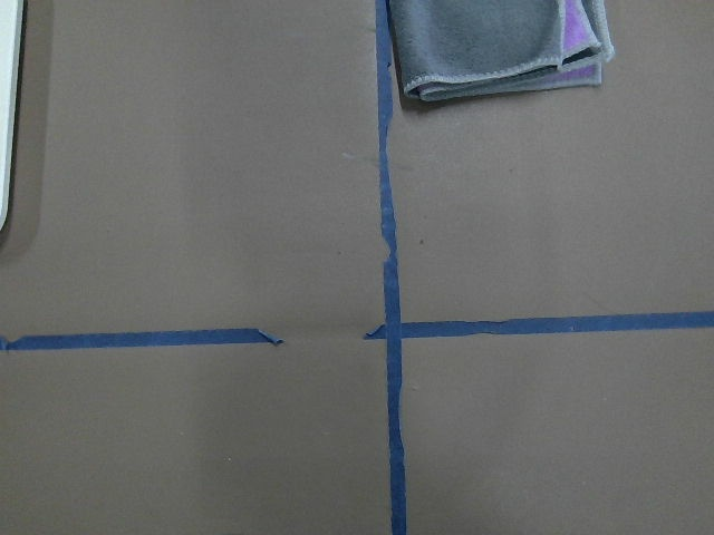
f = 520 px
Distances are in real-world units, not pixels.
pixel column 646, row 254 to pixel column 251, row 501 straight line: 29.9 cm.
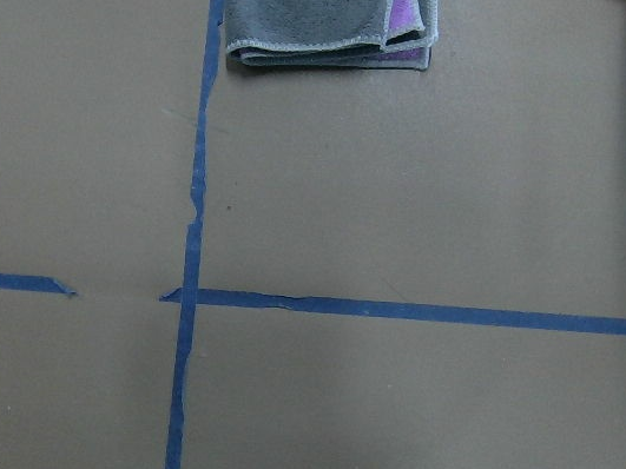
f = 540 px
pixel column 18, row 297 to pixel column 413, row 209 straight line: 26.1 cm.
